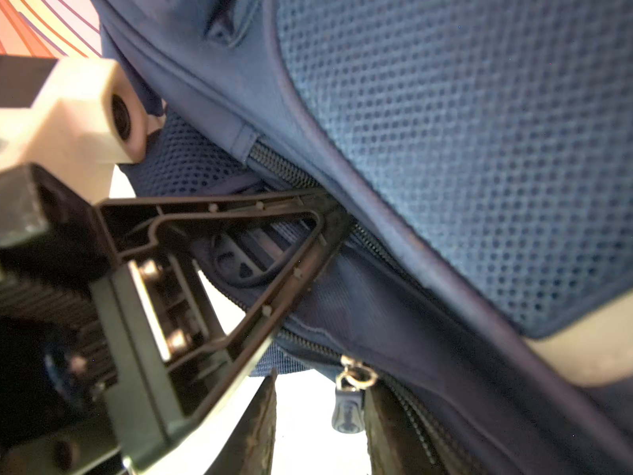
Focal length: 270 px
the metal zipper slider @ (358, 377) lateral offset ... Right: 1 cm.
